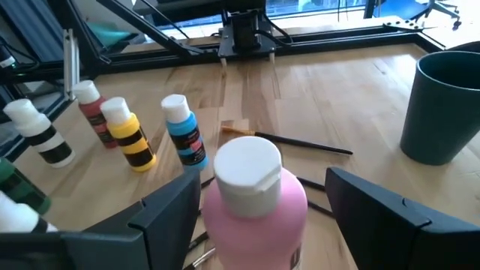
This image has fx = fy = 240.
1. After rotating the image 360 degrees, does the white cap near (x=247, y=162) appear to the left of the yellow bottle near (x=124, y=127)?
no
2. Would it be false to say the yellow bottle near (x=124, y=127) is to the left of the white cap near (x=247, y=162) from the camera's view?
no
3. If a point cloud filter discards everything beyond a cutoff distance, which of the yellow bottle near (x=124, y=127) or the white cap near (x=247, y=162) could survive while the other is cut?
the white cap
